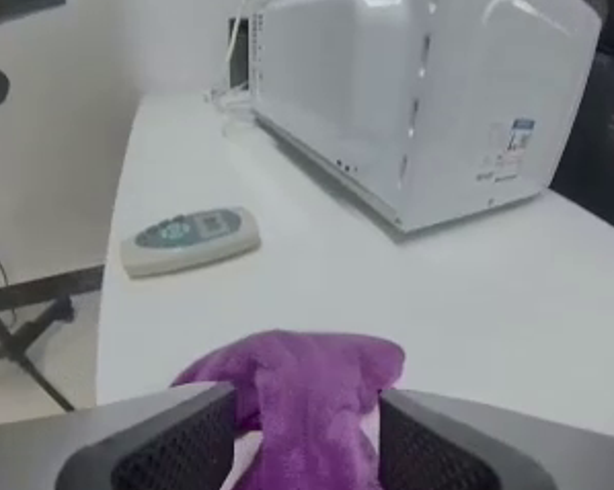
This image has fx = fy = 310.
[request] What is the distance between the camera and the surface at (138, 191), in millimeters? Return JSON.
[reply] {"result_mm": 350}
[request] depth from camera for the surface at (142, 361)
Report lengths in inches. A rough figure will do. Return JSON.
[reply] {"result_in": 7}
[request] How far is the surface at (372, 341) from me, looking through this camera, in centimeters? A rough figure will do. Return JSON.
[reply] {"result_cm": 18}
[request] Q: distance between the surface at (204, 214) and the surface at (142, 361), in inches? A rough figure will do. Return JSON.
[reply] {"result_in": 5}
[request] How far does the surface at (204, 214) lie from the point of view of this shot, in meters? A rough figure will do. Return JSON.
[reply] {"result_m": 0.27}
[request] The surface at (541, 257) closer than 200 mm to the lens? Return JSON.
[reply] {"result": false}
